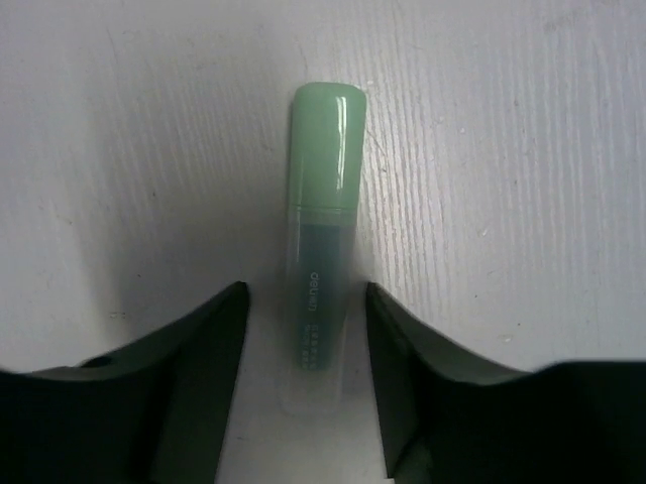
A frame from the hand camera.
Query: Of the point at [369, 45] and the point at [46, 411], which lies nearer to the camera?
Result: the point at [46, 411]
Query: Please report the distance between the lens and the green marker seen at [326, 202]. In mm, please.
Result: 138 millimeters
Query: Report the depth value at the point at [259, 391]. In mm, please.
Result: 157 millimeters
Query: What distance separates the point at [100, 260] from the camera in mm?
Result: 146 millimeters
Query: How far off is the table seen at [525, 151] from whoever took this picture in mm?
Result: 146 millimeters
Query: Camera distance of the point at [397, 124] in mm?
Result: 142 millimeters
